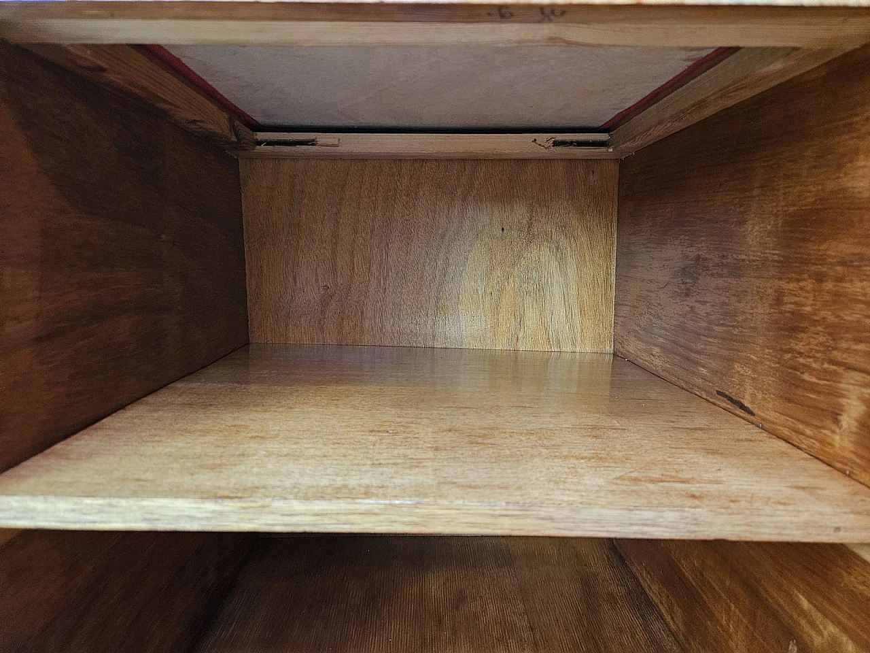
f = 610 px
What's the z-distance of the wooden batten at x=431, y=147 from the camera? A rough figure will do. 64 centimeters
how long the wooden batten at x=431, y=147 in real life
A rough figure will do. 39 centimeters
